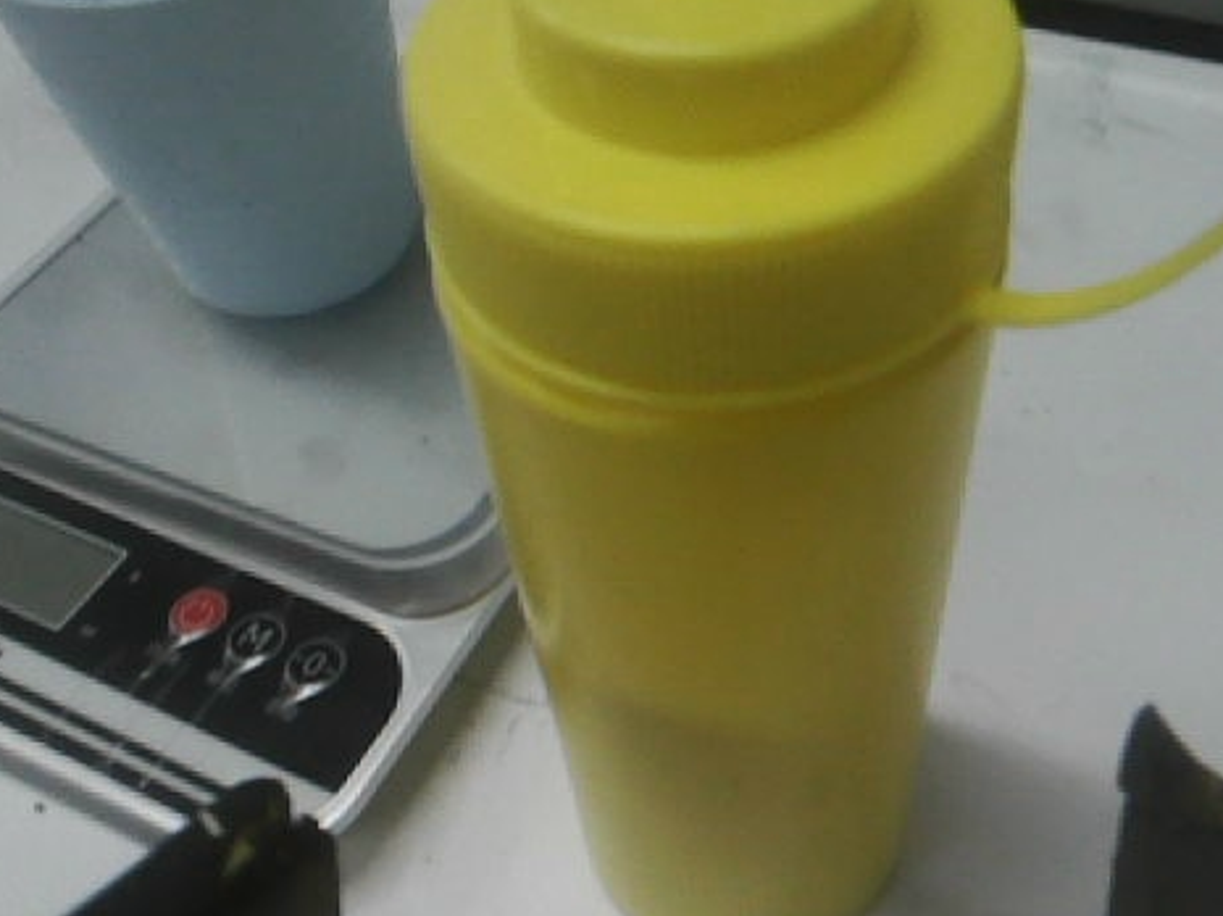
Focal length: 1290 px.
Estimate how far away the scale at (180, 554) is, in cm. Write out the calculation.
Real span ≈ 11.3 cm
Edge pixels: (37, 776), (323, 312)
Span in pixels = √((323 − 37)² + (776 − 312)²) = 545 px
Distance = focal length × real span / span in pixels = 1290 × 11.3 / 545 = 26.7 cm
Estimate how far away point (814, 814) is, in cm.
19.5
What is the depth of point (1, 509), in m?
0.28
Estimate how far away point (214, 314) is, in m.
0.30
